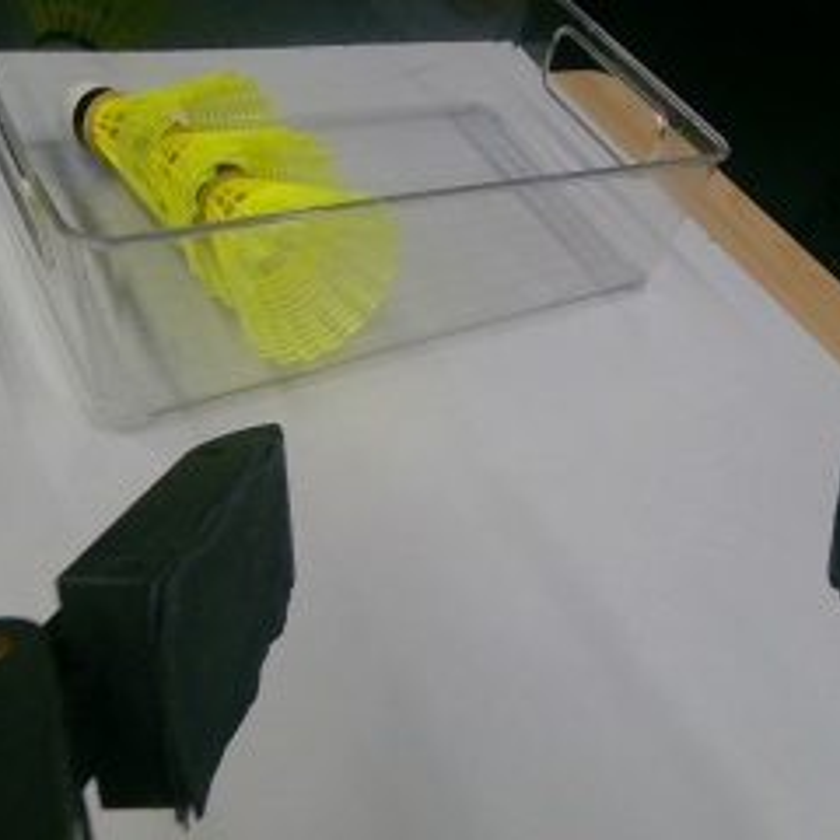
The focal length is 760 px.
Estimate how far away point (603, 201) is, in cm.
29.0
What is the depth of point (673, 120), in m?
0.337
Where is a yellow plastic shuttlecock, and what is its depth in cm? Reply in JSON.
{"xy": [211, 162], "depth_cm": 25.6}
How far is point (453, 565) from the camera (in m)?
0.246
